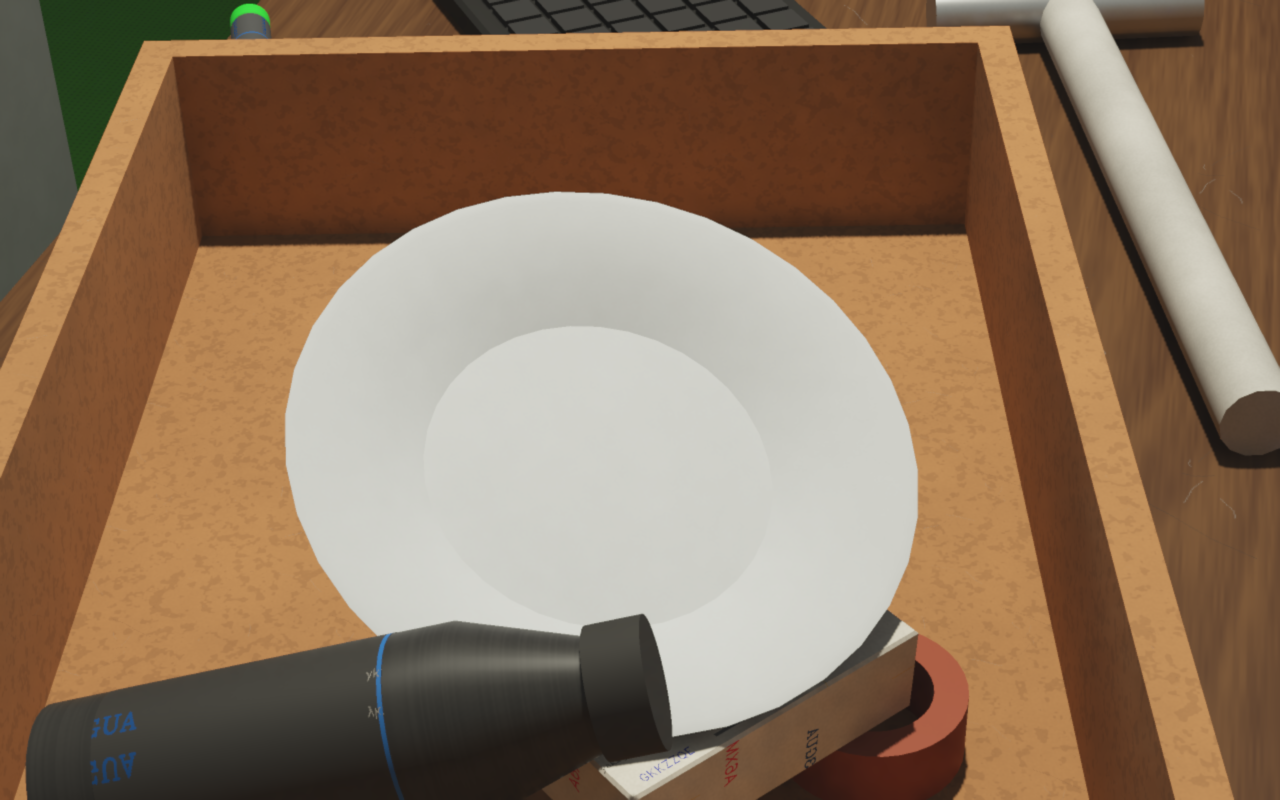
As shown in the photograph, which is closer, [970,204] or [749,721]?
[749,721]

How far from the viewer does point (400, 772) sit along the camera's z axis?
45.3cm

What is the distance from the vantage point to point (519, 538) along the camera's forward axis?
1.756 ft

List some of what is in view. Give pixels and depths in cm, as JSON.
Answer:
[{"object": "bottle", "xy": [368, 720], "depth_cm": 45.4}]

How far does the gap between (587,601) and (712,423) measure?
2.54 inches

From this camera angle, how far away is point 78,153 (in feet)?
8.383

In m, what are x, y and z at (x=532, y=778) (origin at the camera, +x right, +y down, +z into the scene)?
(-0.023, 0.080, 0.460)

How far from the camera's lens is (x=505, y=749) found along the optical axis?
0.454 meters

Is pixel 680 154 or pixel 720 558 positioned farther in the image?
pixel 680 154

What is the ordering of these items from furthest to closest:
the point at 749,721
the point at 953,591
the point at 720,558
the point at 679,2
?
the point at 679,2 > the point at 953,591 > the point at 720,558 > the point at 749,721

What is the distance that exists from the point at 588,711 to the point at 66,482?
0.219 meters

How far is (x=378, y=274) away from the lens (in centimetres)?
55.6

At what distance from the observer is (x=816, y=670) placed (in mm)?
515

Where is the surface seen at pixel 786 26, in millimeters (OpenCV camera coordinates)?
(60, -152, 881)

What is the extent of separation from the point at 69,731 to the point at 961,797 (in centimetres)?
22.3

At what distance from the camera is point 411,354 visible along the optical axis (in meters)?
0.553

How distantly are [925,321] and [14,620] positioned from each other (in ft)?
1.046

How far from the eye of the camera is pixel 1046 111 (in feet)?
2.797
